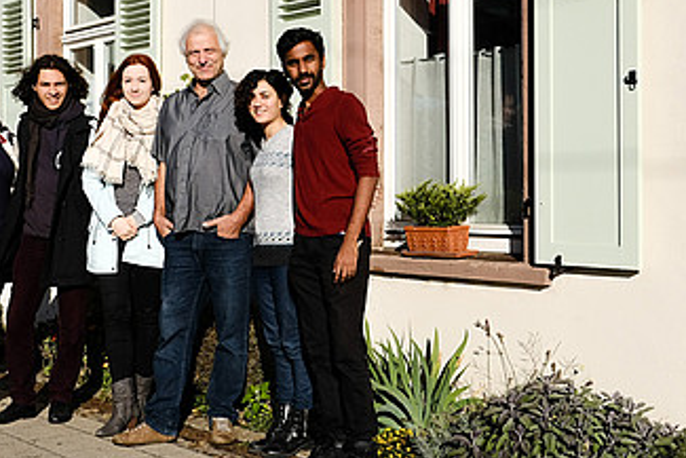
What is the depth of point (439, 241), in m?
6.289
